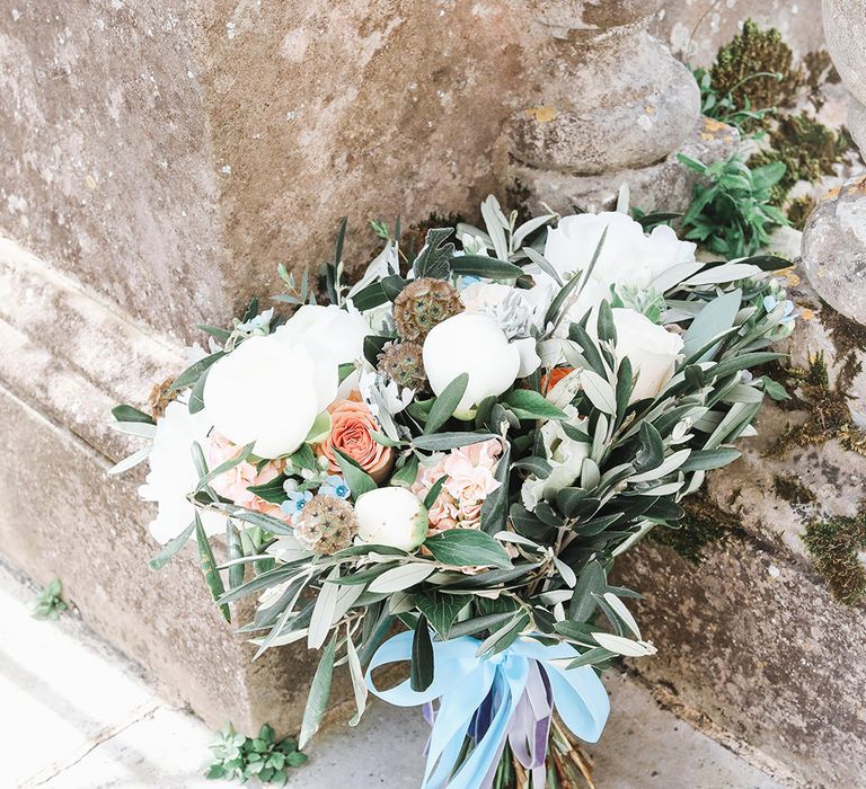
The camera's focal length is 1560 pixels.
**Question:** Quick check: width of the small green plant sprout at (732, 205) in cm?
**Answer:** about 7.6 cm

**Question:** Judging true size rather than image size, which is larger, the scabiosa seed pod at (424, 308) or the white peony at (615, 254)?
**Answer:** the white peony

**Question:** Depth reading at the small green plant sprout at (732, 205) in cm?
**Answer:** about 120.8 cm

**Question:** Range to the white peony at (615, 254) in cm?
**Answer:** about 100.7 cm

